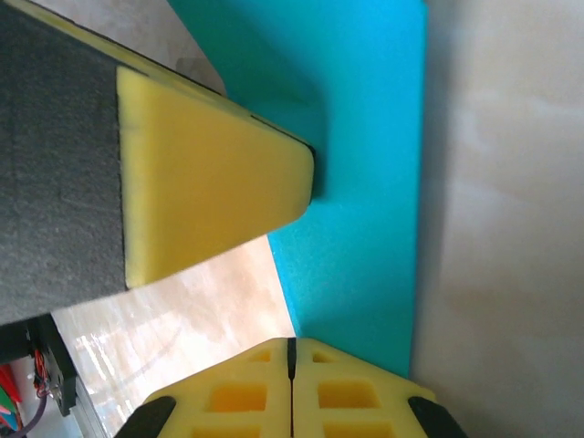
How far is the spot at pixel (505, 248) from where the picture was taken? 2.3 inches
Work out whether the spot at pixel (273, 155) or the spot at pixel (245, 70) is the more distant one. The spot at pixel (245, 70)
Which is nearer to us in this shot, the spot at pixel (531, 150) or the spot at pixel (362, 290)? The spot at pixel (531, 150)
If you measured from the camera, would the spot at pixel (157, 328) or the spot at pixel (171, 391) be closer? The spot at pixel (171, 391)
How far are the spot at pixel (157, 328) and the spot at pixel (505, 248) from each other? 5.9 inches
